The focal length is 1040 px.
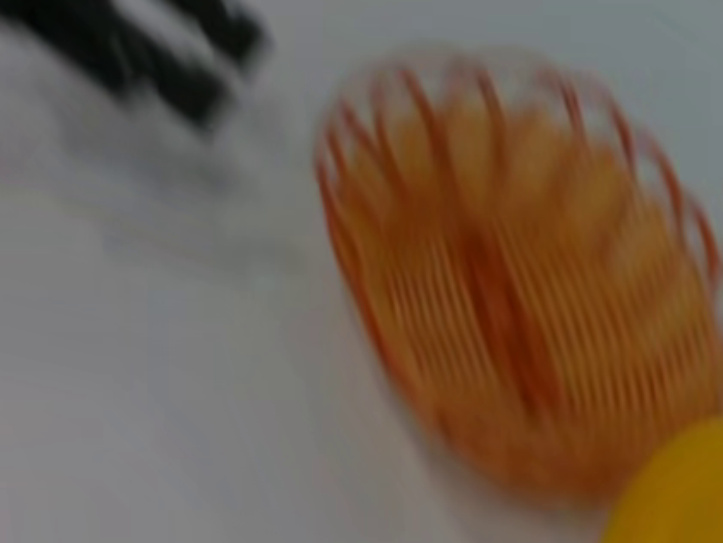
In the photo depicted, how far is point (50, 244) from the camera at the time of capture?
40.4cm

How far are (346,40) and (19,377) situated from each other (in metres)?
0.241

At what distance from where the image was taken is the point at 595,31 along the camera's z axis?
1.799ft

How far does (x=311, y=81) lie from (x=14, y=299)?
177mm

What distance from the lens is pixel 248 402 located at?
1.196 ft

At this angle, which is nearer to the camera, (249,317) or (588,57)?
(249,317)

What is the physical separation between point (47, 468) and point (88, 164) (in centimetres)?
14.5

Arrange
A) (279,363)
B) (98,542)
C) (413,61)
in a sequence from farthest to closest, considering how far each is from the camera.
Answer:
1. (413,61)
2. (279,363)
3. (98,542)

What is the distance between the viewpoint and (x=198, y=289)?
39.8cm

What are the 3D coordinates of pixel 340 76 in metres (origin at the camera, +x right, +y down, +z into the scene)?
(-0.010, -0.093, 0.496)

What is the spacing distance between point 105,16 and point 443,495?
20.5 centimetres

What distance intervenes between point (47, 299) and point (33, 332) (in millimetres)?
15

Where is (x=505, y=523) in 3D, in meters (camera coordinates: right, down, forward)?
(0.048, 0.083, 0.342)

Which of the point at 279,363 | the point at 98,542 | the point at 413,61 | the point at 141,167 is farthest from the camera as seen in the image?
the point at 413,61

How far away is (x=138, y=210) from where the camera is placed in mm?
423

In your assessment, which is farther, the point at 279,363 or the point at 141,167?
the point at 141,167

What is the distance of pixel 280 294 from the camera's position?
40.1 cm

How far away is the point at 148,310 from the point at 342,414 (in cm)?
8.3

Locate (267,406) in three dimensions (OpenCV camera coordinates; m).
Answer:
(-0.032, 0.047, 0.364)

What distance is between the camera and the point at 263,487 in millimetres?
342

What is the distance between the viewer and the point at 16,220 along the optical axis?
410 millimetres

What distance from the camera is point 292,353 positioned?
0.382m

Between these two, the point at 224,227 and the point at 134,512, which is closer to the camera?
the point at 134,512
